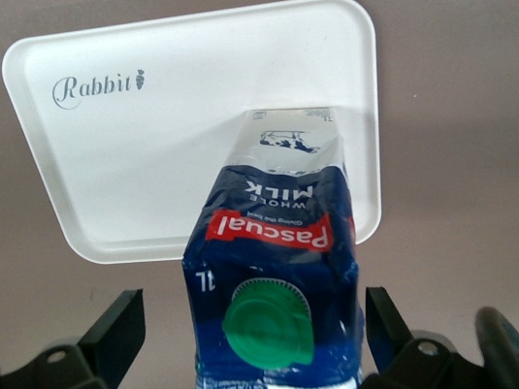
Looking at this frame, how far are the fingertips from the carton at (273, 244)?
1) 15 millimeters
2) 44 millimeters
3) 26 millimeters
3
